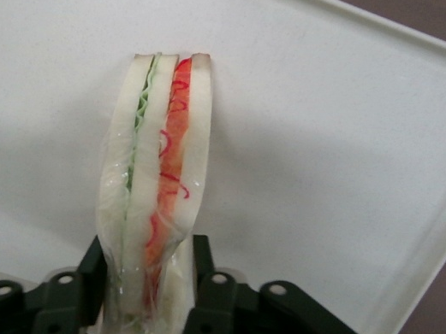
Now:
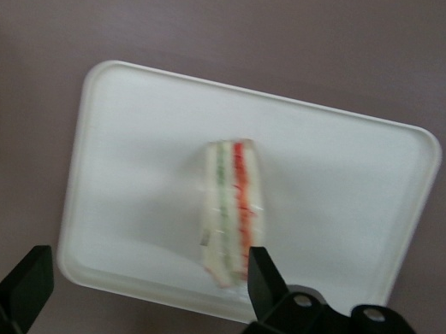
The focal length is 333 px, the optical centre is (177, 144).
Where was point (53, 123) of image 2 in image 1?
out of view
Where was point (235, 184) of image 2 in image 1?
[166, 130]
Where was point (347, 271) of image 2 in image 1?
[338, 296]
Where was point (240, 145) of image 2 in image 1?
[188, 63]
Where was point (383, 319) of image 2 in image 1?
on the gripper
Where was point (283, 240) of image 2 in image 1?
[244, 238]
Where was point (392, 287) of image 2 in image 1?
[401, 327]
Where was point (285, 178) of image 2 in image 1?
[261, 136]
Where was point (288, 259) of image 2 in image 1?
[247, 268]
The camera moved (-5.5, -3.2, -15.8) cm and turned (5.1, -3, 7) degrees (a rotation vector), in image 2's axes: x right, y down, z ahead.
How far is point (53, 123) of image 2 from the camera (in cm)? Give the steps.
In image 1: out of view, so can't triangulate
Depth ≈ 37.1 cm
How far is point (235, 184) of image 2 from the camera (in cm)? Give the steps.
In image 1: (166, 130)
Lens distortion: small
Without the rotation = (166, 130) rotated by (-5.1, 3, -7) degrees = (184, 160)
Parallax in x = 184 - 235 = -51 px
Pixels from centre = 184 - 177 = 7 px
Depth = (focal length * move right - pixels from centre * move ahead) / parallax = (333 * (-5.5) - 7 * (-15.8)) / (-51) = (-1831.5 - (-110.6)) / (-51) = -1720.9 / (-51) = 33.7 cm
